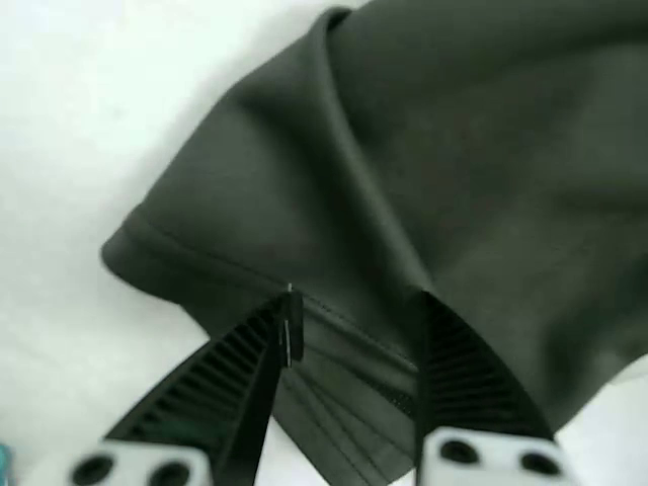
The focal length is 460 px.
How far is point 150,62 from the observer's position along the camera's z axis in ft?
0.461

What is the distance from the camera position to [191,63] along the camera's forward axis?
142mm

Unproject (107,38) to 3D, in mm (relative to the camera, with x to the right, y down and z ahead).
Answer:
(-61, -59, 137)

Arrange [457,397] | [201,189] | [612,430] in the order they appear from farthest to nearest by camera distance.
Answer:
[612,430], [201,189], [457,397]

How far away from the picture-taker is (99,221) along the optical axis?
154 millimetres

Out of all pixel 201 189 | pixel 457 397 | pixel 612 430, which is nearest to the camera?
pixel 457 397

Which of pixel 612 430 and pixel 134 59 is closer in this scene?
pixel 134 59

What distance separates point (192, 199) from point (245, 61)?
46 mm

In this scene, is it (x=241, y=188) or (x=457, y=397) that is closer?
(x=457, y=397)

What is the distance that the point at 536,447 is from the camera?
0.075 m

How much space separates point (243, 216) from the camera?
140 millimetres

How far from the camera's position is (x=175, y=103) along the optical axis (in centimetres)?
14.5

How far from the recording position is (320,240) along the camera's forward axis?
14.3 cm

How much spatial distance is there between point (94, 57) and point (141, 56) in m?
0.014

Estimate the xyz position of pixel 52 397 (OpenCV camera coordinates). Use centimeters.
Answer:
(-9.6, 5.9, 17.0)

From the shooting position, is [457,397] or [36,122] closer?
[457,397]

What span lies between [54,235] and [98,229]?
0.53 inches

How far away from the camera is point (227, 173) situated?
0.138 metres

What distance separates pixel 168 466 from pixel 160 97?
11.0 centimetres

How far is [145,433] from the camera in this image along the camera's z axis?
0.081 metres

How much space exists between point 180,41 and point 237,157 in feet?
0.129

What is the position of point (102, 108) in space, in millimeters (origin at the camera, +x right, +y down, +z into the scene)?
(-65, -40, 143)
